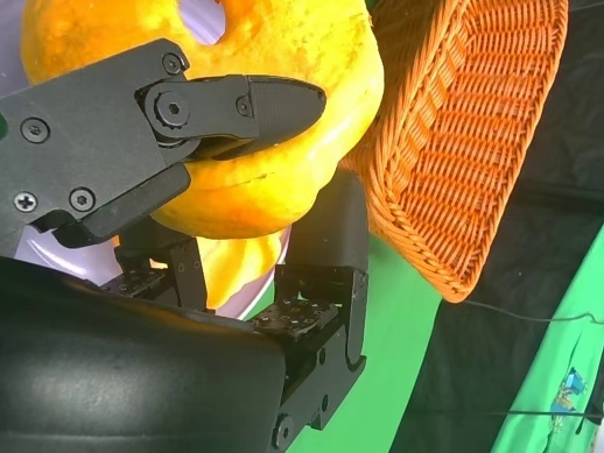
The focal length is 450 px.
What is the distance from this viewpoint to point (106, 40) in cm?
13.0

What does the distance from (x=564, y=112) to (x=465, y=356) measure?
0.524m

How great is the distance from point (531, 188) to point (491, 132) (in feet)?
1.691

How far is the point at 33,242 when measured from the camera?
0.191 metres

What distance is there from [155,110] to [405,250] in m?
0.209

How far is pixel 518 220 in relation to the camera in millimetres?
848

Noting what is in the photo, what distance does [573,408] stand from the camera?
820 millimetres

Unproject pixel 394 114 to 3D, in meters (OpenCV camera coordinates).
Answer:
(0.048, -0.058, 0.239)

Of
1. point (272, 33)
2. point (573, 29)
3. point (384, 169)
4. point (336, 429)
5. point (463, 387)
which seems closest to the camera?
point (272, 33)

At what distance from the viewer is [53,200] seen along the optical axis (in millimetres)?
83

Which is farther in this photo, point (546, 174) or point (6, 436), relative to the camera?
point (546, 174)

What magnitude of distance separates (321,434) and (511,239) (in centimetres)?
60.3

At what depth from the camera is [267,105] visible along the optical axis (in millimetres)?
122

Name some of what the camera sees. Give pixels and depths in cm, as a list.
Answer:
- bread [262,35]: 14.8 cm

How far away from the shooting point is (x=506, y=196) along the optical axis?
0.385 meters

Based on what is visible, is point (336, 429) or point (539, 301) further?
point (539, 301)

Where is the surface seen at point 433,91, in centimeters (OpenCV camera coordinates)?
(11.6, -12.0, 40.8)

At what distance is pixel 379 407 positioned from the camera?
0.460 meters
